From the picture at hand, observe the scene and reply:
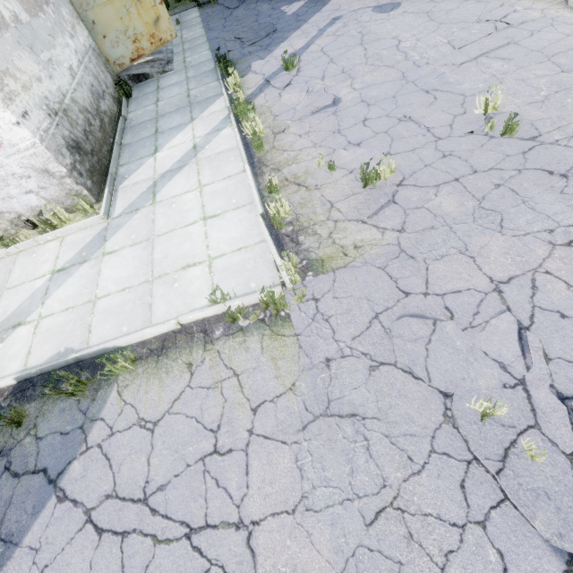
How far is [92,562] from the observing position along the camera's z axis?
2.76m

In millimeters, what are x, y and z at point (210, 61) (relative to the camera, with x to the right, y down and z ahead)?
(-2537, -7552, 9609)

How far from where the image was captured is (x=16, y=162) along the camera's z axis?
17.2ft

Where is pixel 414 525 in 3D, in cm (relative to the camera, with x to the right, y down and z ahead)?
(108, 202, 241)

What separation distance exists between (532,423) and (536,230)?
7.91 ft

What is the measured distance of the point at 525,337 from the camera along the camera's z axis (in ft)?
9.88

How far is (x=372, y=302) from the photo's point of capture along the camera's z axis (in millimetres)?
3604

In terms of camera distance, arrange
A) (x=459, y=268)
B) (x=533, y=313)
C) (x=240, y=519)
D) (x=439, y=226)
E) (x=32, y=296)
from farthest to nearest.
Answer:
1. (x=32, y=296)
2. (x=439, y=226)
3. (x=459, y=268)
4. (x=533, y=313)
5. (x=240, y=519)

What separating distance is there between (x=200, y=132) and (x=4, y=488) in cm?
723

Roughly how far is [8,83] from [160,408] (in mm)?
6004

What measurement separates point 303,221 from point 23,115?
5.18 metres

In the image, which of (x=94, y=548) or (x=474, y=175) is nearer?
(x=94, y=548)

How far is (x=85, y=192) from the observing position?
5992 millimetres

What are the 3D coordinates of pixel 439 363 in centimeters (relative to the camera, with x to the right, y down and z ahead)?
(161, 81, 301)

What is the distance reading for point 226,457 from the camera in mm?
3002

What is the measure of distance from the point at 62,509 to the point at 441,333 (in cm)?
452

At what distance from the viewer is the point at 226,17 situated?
476 inches

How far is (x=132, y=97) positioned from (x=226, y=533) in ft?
38.4

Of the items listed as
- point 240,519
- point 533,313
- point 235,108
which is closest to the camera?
point 240,519

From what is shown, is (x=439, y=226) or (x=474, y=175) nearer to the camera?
(x=439, y=226)

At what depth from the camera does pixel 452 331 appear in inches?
124

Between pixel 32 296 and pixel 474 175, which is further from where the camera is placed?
pixel 32 296

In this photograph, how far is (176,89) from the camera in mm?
8914
